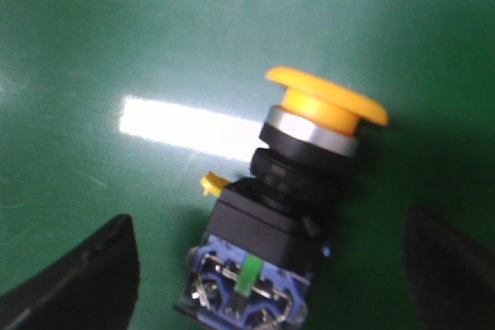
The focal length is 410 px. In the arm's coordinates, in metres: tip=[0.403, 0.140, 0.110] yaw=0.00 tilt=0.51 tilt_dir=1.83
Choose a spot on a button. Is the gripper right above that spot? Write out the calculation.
Button: at (248, 274)
Where the gripper would land: (276, 242)
Offset right in the picture ≈ -0.009 m
Offset up in the picture ≈ -0.008 m
Picture right, in the arm's axes = (cos(yaw), sin(yaw)) = (cos(0.00), sin(0.00)) = (1.000, 0.000)
Picture up, in the arm's axes = (-sin(yaw), cos(yaw)) = (0.000, 1.000)
Move = offset right × picture right + offset up × picture up = -0.009 × (1.000, 0.000) + (-0.008) × (0.000, 1.000) = (-0.009, -0.008) m
Target = tip + move = (0.403, 0.140) + (-0.009, -0.008) = (0.394, 0.132) m
Length of the move = √((-0.009)² + (-0.008)²) = 0.012 m
Lined up (within 0.02 m)? 0.012 < 0.02, so yes
